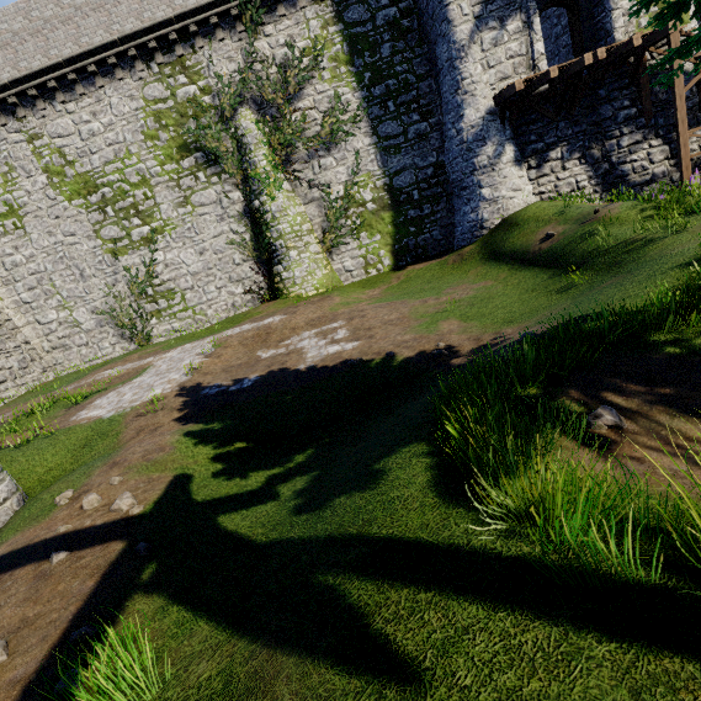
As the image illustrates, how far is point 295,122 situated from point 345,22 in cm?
485

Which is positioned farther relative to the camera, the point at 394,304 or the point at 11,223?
the point at 11,223

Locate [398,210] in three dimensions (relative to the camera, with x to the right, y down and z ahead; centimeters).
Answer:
(254, -737, 2055)

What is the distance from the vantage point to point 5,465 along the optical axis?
32.6ft

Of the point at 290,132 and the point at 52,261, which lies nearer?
the point at 290,132

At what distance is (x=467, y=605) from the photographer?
2.28 metres

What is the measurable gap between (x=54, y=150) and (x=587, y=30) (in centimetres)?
2484

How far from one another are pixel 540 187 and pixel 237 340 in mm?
15057

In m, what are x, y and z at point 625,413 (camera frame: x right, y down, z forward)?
(2.90, 0.66, 4.14)

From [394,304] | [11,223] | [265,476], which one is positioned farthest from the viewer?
[11,223]

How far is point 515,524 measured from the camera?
2799 millimetres

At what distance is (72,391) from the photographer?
1570cm

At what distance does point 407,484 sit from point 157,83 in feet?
73.3

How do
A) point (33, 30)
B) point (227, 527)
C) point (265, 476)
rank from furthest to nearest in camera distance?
point (33, 30) → point (265, 476) → point (227, 527)

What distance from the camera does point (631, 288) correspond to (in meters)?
6.97

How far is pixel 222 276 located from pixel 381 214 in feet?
29.7

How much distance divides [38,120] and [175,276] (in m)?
9.16

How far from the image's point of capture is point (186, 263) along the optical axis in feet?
68.5

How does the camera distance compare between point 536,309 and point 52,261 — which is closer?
point 536,309

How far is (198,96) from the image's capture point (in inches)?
735

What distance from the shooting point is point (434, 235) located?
21.0 meters

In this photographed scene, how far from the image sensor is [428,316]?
41.7ft

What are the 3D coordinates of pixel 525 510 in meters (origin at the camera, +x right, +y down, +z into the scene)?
(1.26, 1.15, 2.83)
